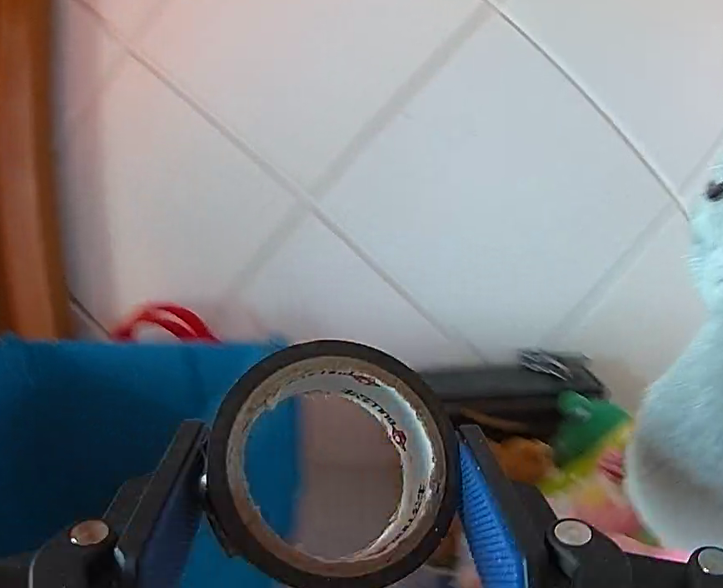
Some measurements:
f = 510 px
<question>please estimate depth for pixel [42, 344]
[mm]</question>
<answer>Roughly 578mm.</answer>
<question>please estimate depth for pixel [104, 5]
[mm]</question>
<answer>Roughly 689mm.</answer>
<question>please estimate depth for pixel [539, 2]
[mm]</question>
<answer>Roughly 664mm.</answer>
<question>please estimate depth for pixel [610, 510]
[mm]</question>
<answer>Roughly 433mm.</answer>
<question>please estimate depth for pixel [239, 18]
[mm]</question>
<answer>Roughly 694mm.</answer>
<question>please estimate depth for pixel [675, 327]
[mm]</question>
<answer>Roughly 761mm.</answer>
